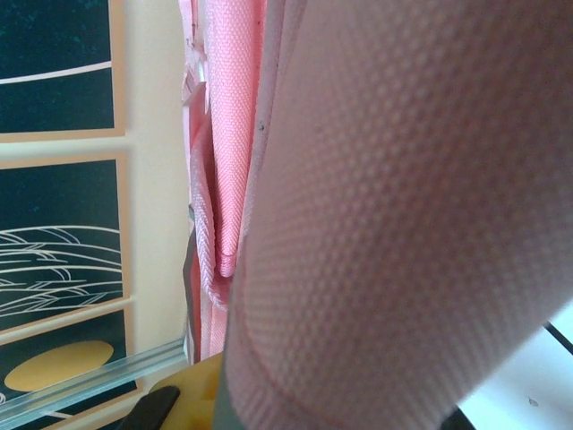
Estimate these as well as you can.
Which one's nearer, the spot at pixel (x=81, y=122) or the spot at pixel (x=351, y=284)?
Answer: The spot at pixel (x=351, y=284).
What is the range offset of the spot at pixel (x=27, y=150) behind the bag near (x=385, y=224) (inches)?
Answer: 12.1 inches.
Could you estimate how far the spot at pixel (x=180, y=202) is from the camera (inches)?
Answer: 20.2 inches.
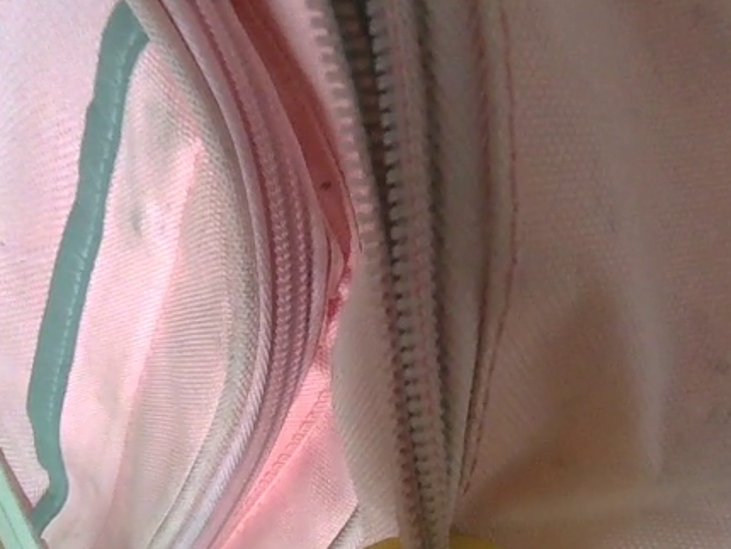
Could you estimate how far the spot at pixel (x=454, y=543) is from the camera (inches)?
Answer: 3.3 inches.
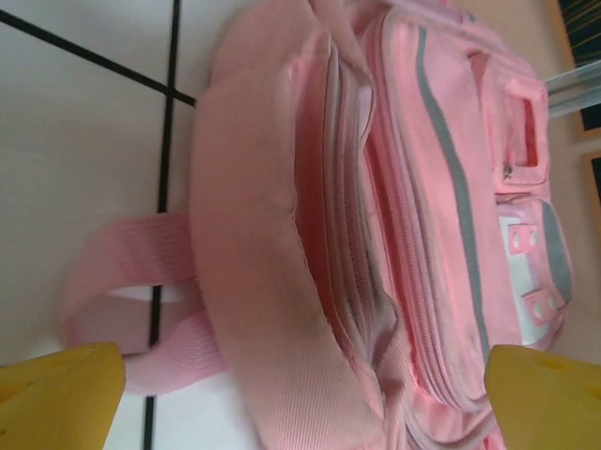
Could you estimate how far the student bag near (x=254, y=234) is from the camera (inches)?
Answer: 4.4 inches.
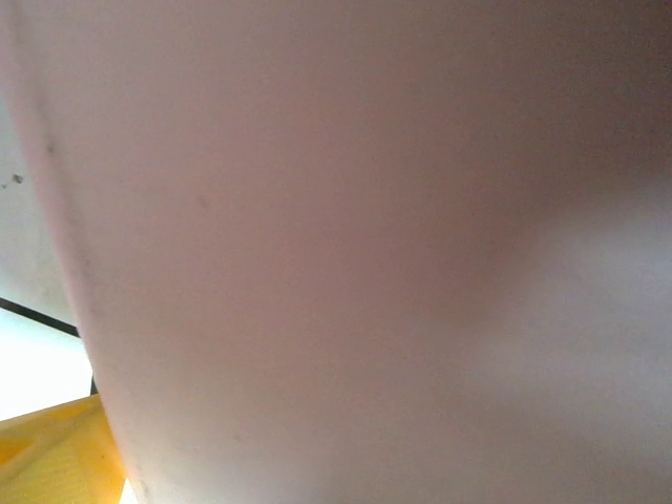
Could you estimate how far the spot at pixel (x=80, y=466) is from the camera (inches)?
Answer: 2.9 inches.
